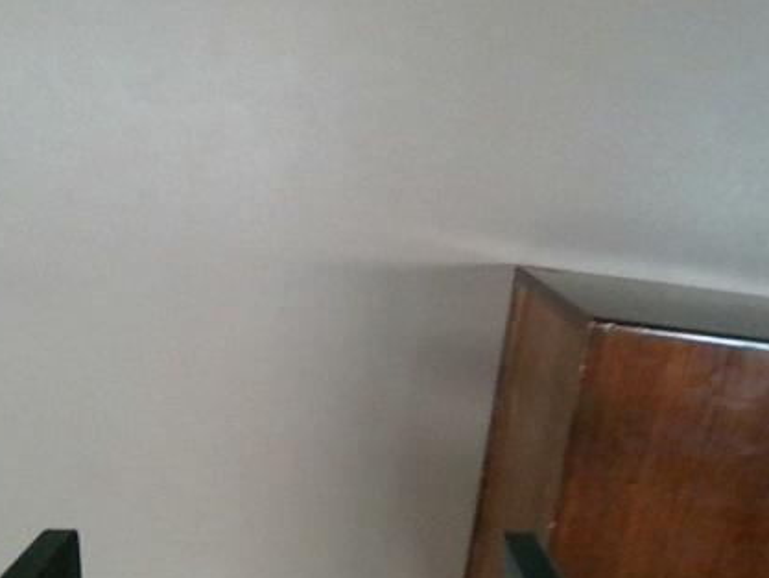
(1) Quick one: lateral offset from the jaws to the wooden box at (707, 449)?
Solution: Right by 8.0 inches
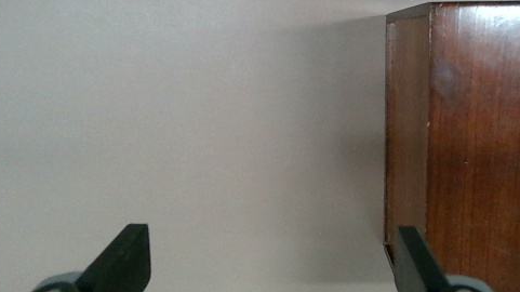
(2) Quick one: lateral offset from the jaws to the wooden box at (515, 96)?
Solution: Right by 8.4 inches
